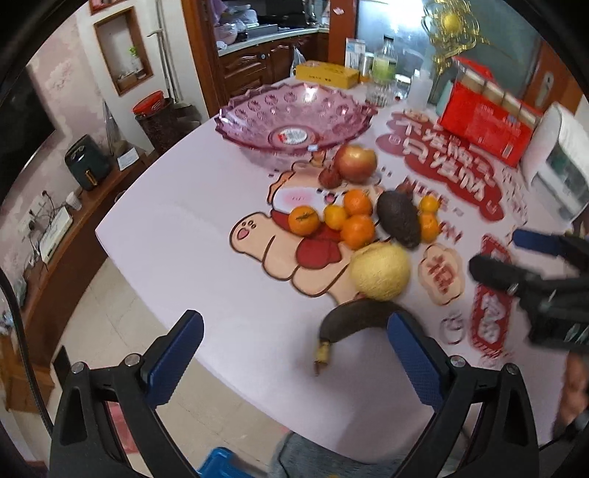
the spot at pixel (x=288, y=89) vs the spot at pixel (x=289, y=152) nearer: spot at pixel (x=289, y=152)
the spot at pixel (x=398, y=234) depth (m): 0.262
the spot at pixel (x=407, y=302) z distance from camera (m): 0.251
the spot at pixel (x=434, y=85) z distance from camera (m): 0.484
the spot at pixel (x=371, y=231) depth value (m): 0.260
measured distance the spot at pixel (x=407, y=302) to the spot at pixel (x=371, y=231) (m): 0.101
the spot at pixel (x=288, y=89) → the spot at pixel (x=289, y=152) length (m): 0.259
